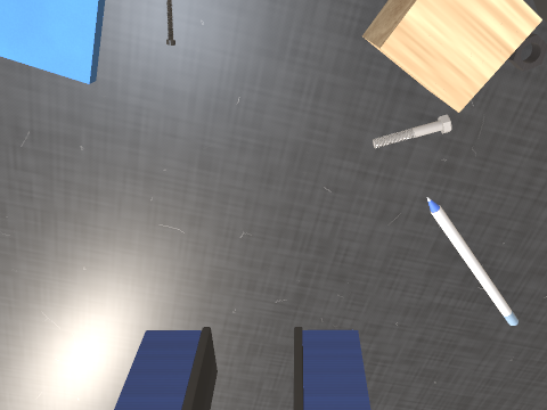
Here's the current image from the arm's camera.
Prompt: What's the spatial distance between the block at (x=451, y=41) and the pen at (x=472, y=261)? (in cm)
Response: 16.0 centimeters.

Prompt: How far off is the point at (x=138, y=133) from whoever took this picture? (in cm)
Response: 24.6 centimeters.

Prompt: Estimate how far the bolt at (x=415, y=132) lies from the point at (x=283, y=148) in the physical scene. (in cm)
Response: 7.7 centimeters.

